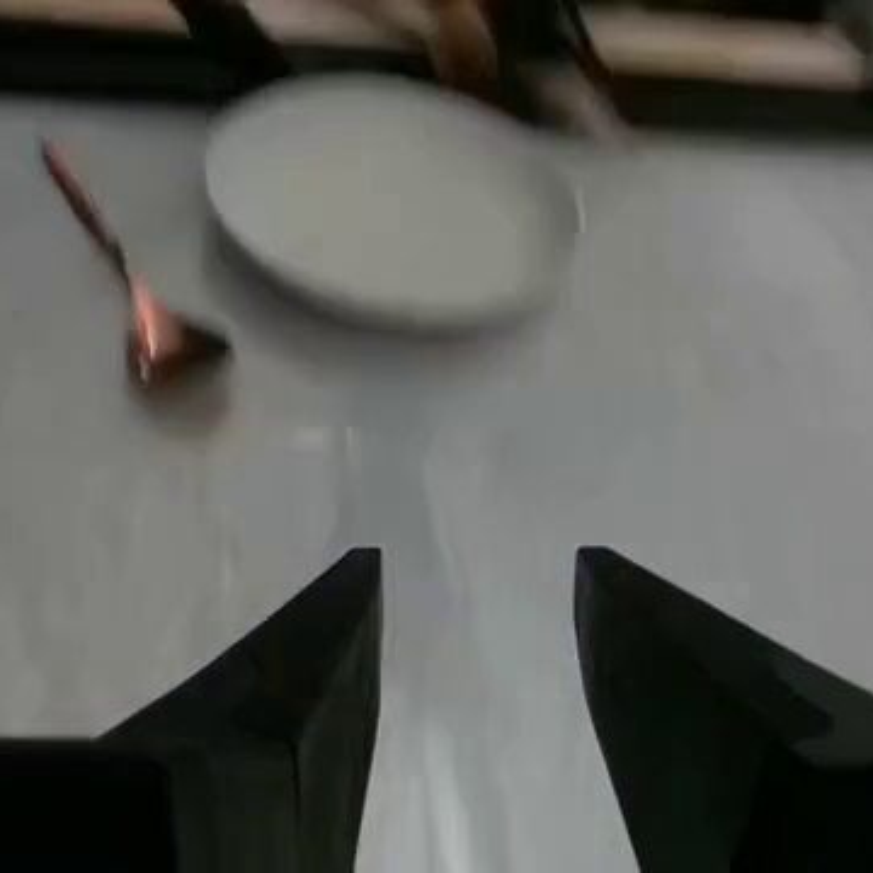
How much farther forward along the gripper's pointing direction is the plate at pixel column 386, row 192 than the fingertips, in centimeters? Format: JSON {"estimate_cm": 35.5}
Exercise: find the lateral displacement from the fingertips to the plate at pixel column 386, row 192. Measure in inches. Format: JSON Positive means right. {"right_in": -0.8}
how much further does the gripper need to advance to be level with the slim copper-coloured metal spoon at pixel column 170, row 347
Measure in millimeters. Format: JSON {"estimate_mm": 215}
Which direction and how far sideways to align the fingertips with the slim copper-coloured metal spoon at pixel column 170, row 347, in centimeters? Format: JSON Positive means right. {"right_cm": -10.6}
